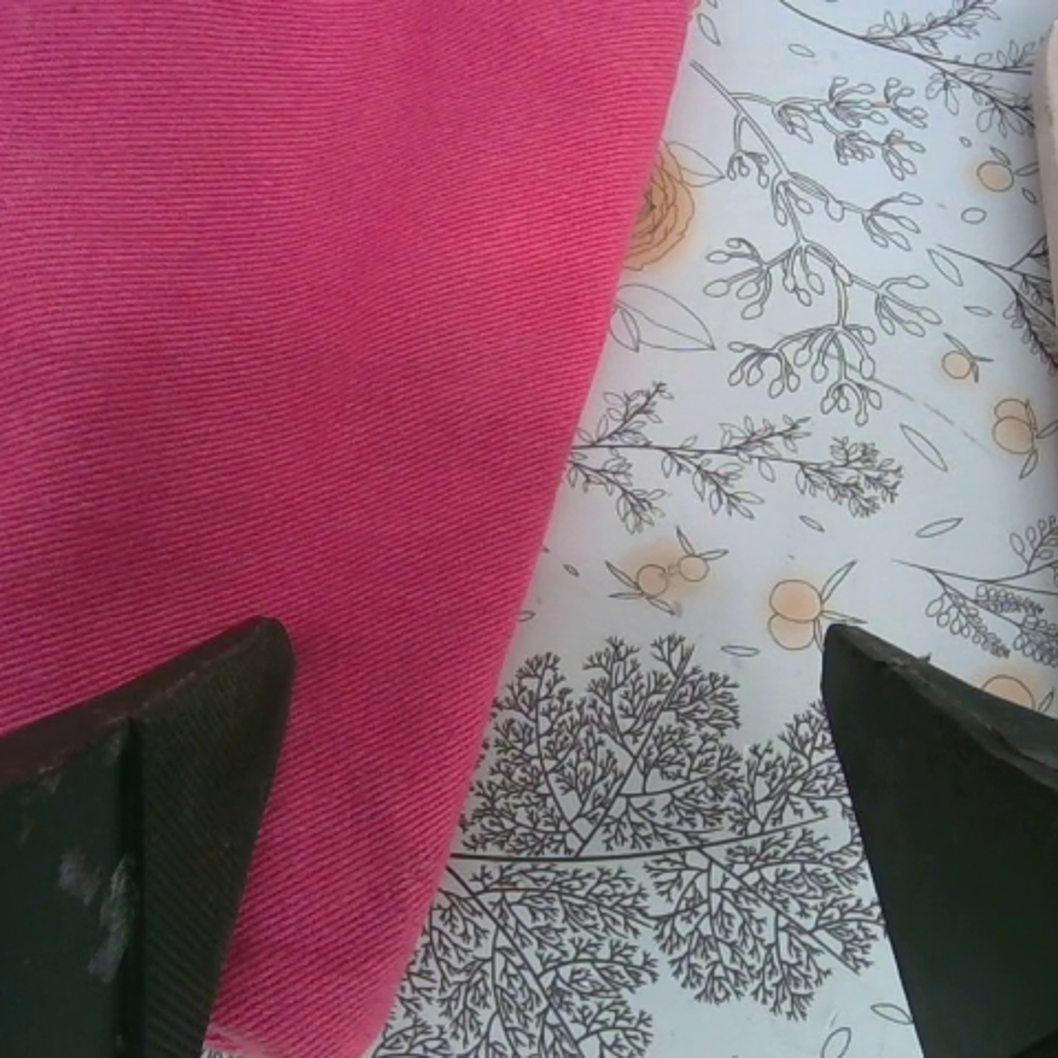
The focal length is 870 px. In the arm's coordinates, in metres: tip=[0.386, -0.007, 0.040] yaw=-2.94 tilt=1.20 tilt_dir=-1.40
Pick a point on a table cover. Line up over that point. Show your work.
Table cover: pixel (794, 466)
Spot straight below the gripper: (543, 666)
Gap right in the picture ≈ 0.055 m
Gap up in the picture ≈ 0.045 m
Picture right, in the arm's axes = (cos(yaw), sin(yaw)) = (cos(-2.94), sin(-2.94)) = (-0.980, -0.200)
Picture up, in the arm's axes = (-sin(yaw), cos(yaw)) = (0.200, -0.980)
Move = gap right · picture right + gap up · picture up = 0.055 · (-0.980, -0.200) + 0.045 · (0.200, -0.980) = (-0.045, -0.055) m
Goal = tip + move = (0.386, -0.007) + (-0.045, -0.055) = (0.341, -0.062) m
Distance to move = √((-0.045)² + (-0.055)²) = 0.071 m
Already lined up (within 0.02 m)? 0.071 ≥ 0.02, so no
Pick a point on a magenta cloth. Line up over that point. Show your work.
Magenta cloth: pixel (181, 331)
Spot straight below the gripper: (543, 666)
Gap right in the picture ≈ -0.065 m
Gap up in the picture ≈ 0.051 m
Picture right, in the arm's axes = (cos(yaw), sin(yaw)) = (cos(-2.94), sin(-2.94)) = (-0.980, -0.200)
Picture up, in the arm's axes = (-sin(yaw), cos(yaw)) = (0.200, -0.980)
Move = gap right · picture right + gap up · picture up = -0.065 · (-0.980, -0.200) + 0.051 · (0.200, -0.980) = (0.074, -0.037) m
Goal = tip + move = (0.386, -0.007) + (0.074, -0.037) = (0.460, -0.044) m
Distance to move = √(0.074² + (-0.037)²) = 0.083 m
Already lined up (within 0.02 m)? 0.083 ≥ 0.02, so no
